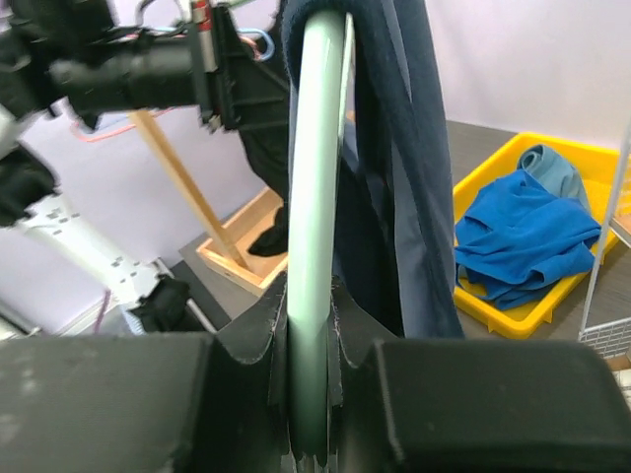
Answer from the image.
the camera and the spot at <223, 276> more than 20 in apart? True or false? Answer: True
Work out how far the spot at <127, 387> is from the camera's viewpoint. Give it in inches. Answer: The spot at <127, 387> sits about 1.3 in away.
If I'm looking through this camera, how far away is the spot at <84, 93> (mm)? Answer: 301 mm from the camera.
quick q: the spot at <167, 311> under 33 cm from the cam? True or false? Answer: False
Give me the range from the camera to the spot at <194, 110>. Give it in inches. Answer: Depth: 33.7 in.
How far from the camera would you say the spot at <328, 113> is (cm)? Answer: Approximately 9.9 cm.
